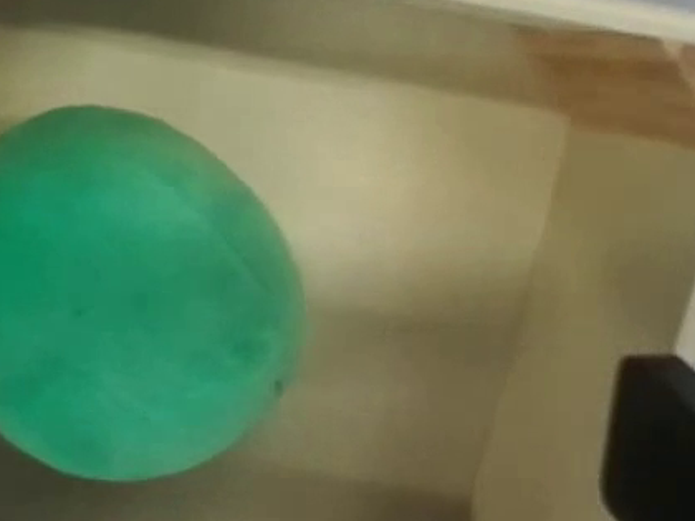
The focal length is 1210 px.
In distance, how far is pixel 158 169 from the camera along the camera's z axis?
0.205 meters

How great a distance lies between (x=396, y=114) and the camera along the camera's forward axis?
9.77 inches

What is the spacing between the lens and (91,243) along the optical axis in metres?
0.197

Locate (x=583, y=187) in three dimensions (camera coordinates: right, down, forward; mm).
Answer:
(42, -14, 244)

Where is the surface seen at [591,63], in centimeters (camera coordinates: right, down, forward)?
(4.2, -3.6, 23.6)

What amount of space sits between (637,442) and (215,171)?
0.280 ft

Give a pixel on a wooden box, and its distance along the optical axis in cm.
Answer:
[579,286], 23.9 cm

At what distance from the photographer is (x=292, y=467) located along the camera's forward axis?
25.9 cm

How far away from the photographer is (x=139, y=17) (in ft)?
0.774

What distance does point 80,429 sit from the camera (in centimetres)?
20.2

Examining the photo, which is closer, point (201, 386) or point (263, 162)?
point (201, 386)

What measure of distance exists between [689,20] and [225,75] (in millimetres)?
84

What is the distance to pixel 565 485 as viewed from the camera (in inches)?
9.06

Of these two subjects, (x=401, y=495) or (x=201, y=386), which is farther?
(x=401, y=495)

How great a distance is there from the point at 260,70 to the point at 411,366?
0.225 feet

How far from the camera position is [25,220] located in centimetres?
19.7

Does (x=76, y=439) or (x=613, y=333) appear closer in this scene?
(x=76, y=439)
